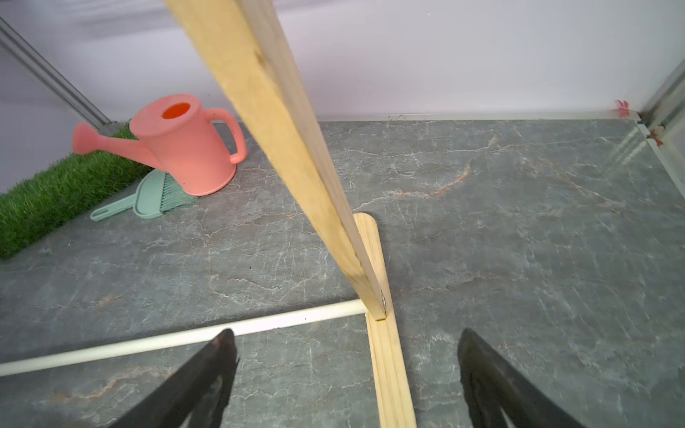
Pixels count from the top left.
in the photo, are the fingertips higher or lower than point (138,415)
The fingertips are higher in the photo.
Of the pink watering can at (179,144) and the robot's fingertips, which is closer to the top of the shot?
The pink watering can at (179,144) is nearer the top of the shot than the robot's fingertips.
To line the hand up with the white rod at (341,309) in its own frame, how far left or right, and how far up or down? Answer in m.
To center the white rod at (341,309) on the tool axis, the gripper moves 0.005 metres to the left and 0.118 metres down.
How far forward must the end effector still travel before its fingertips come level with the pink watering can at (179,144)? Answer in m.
The pink watering can at (179,144) is 0.269 metres ahead.
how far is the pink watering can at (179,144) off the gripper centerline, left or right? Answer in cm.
Should be 23.1 centimetres to the left.
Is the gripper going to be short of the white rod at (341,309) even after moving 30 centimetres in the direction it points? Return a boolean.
false
